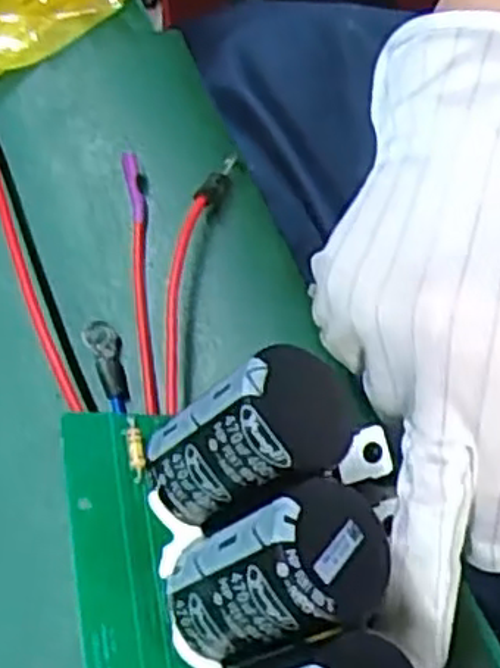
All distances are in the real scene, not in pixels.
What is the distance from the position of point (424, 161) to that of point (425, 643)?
137mm

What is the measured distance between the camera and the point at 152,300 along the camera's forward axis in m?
0.337

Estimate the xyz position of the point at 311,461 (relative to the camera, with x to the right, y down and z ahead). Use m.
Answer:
(0.015, 0.031, 0.225)

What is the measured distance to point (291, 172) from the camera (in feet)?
1.318

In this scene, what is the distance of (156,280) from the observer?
34.0 cm

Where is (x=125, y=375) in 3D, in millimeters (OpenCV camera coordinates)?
(-44, 15, 326)

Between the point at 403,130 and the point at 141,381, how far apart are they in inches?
5.08

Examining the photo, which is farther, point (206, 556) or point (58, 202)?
point (58, 202)

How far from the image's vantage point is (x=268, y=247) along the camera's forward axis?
1.131 ft

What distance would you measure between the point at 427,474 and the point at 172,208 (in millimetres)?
152

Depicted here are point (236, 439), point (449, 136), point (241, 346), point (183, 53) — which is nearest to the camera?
point (236, 439)

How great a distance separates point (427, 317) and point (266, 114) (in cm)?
18.8

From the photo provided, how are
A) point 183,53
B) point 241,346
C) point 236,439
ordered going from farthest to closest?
1. point 183,53
2. point 241,346
3. point 236,439

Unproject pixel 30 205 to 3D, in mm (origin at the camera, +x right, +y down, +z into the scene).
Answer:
(-85, -50, 352)

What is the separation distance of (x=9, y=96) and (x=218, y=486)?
213mm

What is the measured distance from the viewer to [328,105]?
15.94 inches

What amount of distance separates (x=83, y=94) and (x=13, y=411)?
0.136 meters

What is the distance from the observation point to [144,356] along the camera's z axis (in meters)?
0.330

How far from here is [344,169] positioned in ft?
1.324

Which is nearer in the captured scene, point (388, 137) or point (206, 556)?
point (206, 556)

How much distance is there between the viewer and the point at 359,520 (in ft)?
0.732

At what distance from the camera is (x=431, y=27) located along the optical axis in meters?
0.273

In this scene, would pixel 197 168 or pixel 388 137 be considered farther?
pixel 197 168
